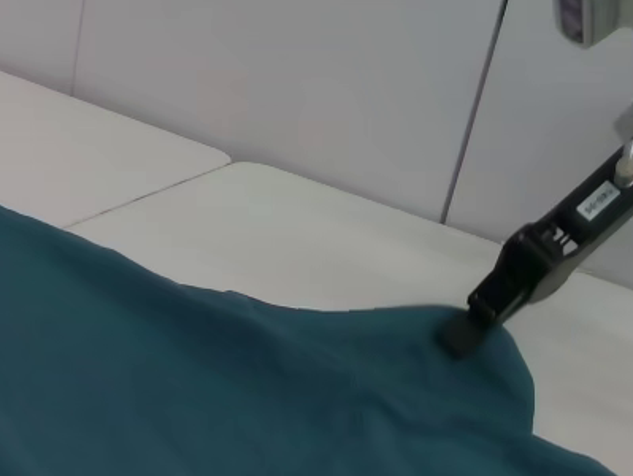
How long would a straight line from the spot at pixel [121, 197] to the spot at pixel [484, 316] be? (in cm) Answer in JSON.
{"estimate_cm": 27.8}
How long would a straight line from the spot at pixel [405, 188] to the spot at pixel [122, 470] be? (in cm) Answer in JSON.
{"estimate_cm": 47.1}
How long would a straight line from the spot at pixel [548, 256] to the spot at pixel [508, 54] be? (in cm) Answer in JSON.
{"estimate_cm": 26.7}
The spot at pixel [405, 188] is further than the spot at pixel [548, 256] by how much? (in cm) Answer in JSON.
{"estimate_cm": 27.7}
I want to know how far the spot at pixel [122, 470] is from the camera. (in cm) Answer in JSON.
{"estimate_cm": 39.8}
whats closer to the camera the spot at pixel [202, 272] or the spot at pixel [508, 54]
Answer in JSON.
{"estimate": "spot at pixel [202, 272]"}
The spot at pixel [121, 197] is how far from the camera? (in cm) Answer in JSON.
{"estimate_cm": 69.6}
